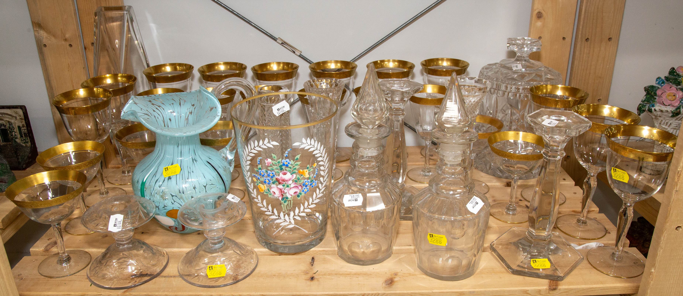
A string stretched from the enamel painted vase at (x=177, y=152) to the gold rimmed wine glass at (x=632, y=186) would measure 59 cm.
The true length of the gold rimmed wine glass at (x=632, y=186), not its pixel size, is 19 cm.
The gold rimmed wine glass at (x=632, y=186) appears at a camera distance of 68 cm.
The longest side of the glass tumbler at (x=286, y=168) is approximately 20 cm.
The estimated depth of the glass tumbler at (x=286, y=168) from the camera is 67 cm.
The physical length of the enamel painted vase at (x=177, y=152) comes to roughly 19 cm.
